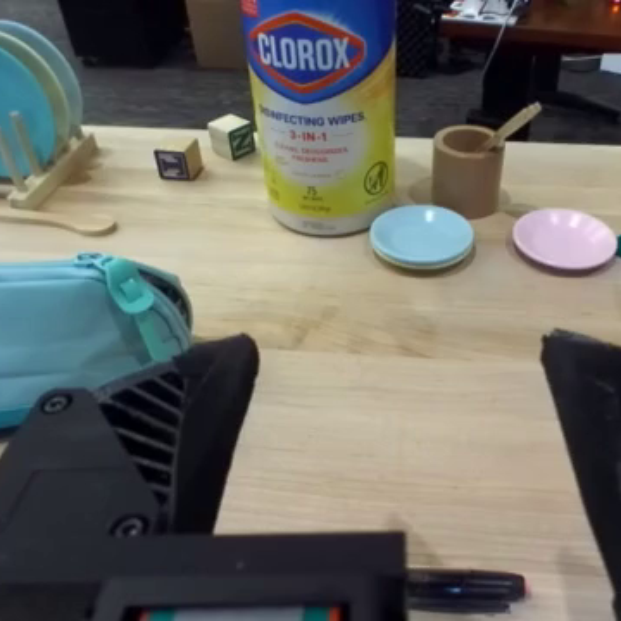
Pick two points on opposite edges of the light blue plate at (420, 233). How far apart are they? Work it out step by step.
Physical size ≈ 7.9 cm
Edges: (370, 235), (473, 235)
Size in the image = 473 - 370 = 103 px
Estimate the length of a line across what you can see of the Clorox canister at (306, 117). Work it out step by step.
Physical size ≈ 10.1 cm
Edges: (256, 117), (394, 117)
Size in the image = 394 - 256 = 138 px
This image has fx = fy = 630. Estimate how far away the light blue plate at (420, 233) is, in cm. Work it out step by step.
Distance from the camera = focal length × physical size / size in the image = 630 × 7.9 / 103 = 48.3 cm
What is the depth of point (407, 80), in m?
3.002
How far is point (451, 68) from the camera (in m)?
3.128
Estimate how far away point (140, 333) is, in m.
0.334
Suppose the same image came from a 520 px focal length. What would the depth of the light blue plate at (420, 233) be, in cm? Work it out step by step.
Distance from the camera = focal length × physical size / size in the image = 520 × 7.9 / 103 = 39.9 cm
